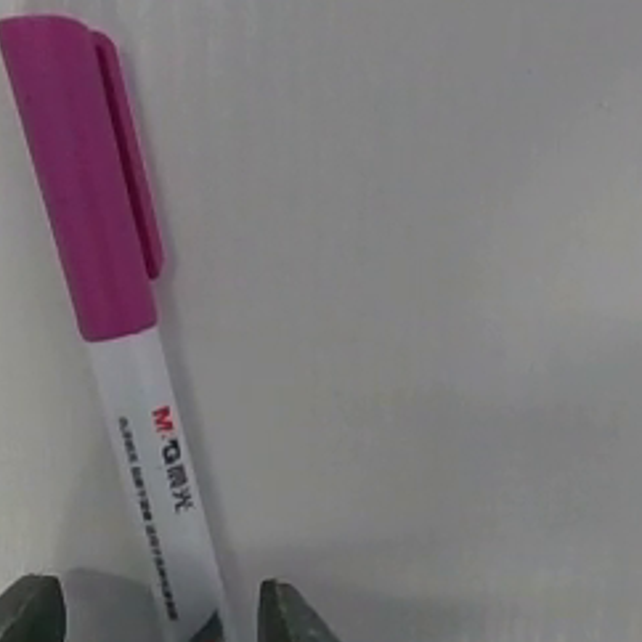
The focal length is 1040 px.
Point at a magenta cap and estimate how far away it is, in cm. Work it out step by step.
Position in the image: (64, 70)
Endpoints: (49, 17), (138, 329)
Apparent span = √((138 - 49)² + (329 - 17)²) = 324 px
Real span ≈ 4.0 cm
Distance from the camera = focal length · real span / apparent span = 1040 · 4.0 / 324 = 12.8 cm
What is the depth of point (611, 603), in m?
0.162
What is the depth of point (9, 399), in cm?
14.9
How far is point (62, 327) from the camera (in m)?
0.147
